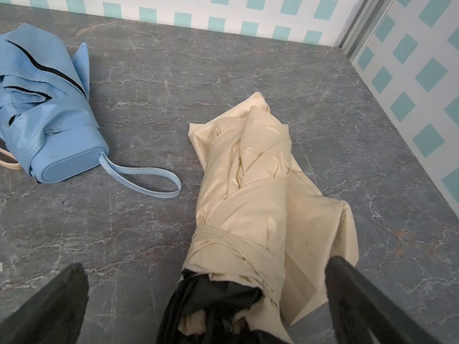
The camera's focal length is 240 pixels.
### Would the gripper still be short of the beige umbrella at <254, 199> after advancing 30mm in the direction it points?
yes

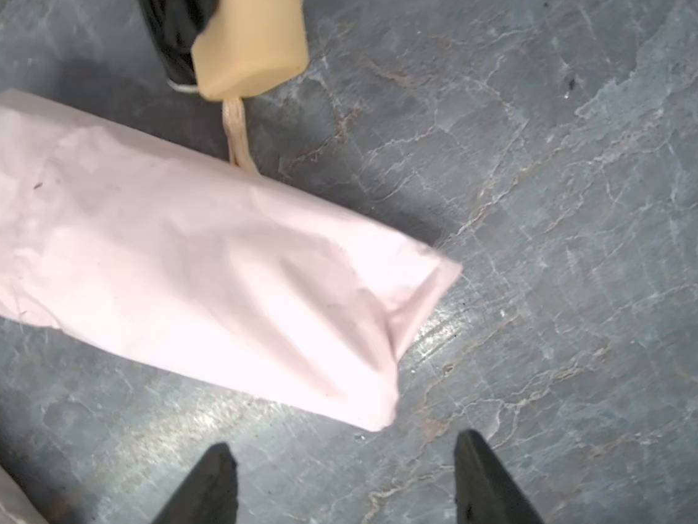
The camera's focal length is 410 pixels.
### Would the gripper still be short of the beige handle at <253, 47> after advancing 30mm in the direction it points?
yes

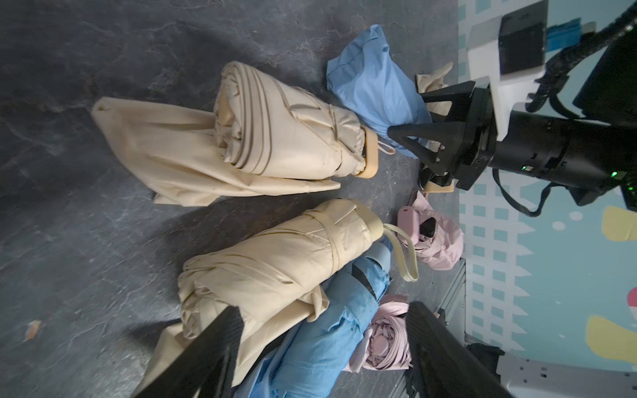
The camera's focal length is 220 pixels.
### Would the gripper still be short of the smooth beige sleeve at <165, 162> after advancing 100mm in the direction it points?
no

